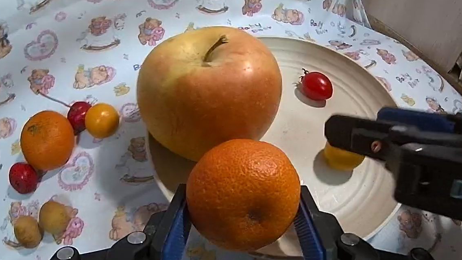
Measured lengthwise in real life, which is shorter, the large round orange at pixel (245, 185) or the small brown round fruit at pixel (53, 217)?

small brown round fruit

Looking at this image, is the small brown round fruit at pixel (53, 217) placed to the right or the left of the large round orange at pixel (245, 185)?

left

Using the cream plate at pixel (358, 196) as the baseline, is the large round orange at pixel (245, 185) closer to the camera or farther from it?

closer

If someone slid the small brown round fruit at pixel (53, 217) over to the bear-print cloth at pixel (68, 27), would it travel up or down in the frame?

up

